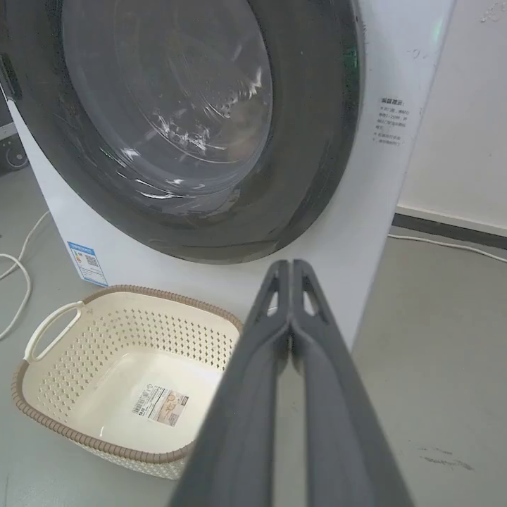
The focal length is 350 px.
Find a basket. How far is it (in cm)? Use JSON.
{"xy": [116, 386], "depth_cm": 61.0}
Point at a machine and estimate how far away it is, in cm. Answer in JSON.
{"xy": [216, 115], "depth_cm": 45.9}
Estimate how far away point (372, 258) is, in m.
0.46
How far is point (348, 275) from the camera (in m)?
0.50
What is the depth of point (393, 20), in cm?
30.3
